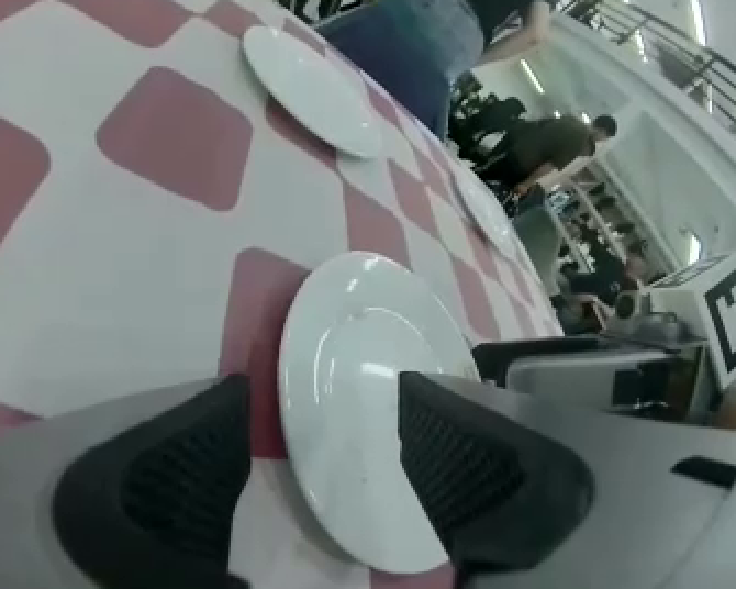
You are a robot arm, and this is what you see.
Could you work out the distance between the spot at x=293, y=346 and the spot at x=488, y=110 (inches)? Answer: 155.4 inches.
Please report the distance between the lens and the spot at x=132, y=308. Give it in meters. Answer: 0.091 meters.
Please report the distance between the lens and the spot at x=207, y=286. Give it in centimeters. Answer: 11.5 centimeters.
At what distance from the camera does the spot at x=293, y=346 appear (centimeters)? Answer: 12.4 centimeters.
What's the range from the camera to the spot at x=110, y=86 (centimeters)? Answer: 10.2 centimeters.
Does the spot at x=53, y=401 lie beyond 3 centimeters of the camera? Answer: Yes.
